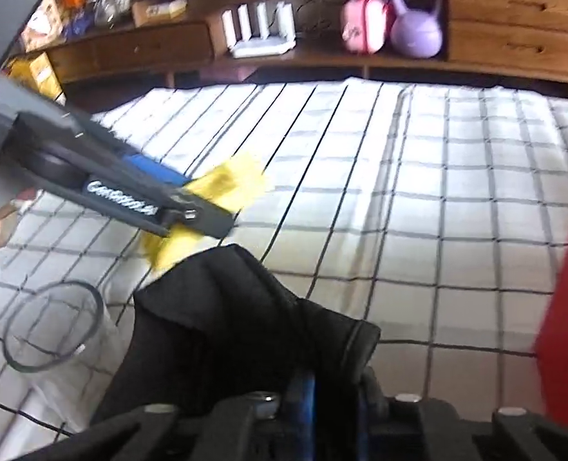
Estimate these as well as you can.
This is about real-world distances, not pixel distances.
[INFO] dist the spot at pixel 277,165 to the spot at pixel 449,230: 16 cm.
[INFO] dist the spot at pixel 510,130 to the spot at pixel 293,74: 147 cm.
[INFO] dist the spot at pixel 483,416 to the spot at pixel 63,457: 19 cm.
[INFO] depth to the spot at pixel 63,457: 8 cm.
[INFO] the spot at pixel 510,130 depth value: 40 cm.
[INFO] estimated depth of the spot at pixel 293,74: 178 cm.
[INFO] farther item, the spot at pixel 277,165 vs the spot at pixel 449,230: The spot at pixel 277,165.
